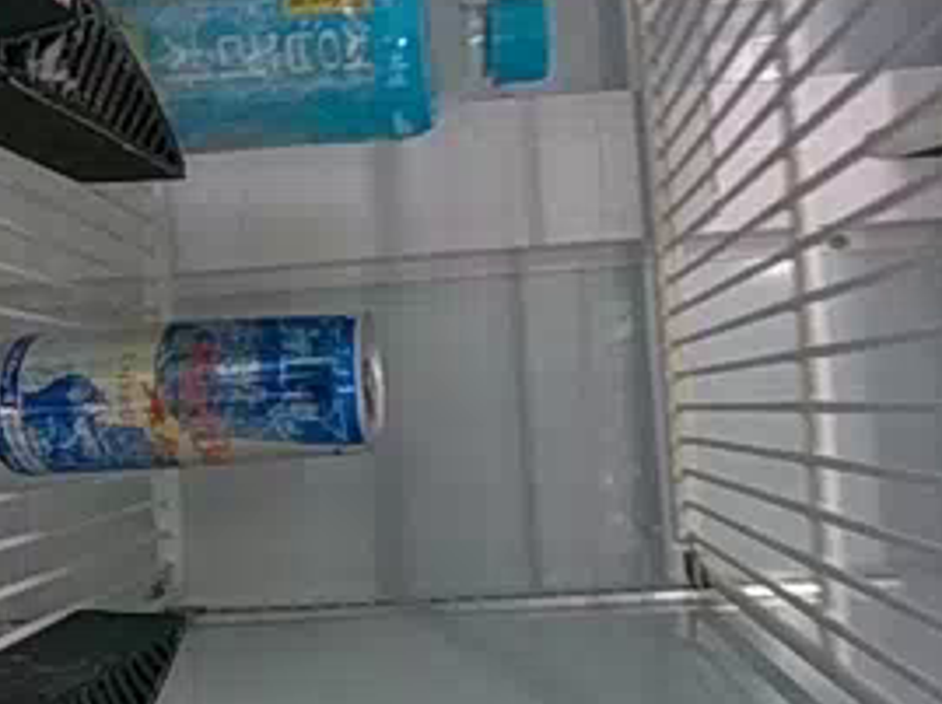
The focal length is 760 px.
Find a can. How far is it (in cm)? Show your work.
Pixel: (250, 390)
Endpoints: (179, 322), (187, 465)
Apparent size = sqrt((187 - 179)**2 + (465 - 322)**2) = 143 px
Real size ~ 5.0 cm
Distance from the camera = focal length * real size / apparent size = 760 * 5.0 / 143 = 26.6 cm
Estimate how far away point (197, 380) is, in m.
0.252
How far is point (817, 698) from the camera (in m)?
0.254
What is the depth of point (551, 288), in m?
0.433
